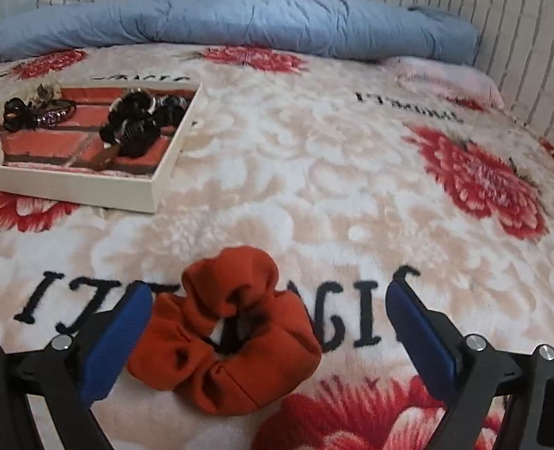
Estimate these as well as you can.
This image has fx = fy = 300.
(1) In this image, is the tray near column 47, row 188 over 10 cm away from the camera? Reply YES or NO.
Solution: YES
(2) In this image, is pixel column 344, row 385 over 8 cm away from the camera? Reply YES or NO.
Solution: YES
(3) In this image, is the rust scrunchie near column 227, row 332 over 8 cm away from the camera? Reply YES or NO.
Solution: YES
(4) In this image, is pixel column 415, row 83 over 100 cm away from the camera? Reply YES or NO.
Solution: NO
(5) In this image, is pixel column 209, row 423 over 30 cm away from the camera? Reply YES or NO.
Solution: NO
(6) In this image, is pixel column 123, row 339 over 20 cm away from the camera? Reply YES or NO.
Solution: NO
